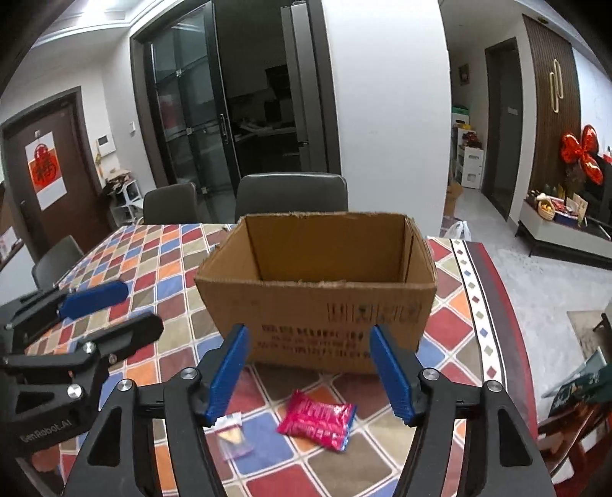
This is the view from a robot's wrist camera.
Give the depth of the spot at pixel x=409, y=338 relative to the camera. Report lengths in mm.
202 millimetres
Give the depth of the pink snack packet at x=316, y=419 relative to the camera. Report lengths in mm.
208 millimetres
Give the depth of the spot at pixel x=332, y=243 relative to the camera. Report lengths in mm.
323 millimetres
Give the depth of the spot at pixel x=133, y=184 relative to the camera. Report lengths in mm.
1616 millimetres
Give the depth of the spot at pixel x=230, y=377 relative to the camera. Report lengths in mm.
81 millimetres
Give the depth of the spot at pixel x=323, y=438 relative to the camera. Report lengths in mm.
194 millimetres
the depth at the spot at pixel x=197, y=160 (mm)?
1506 millimetres
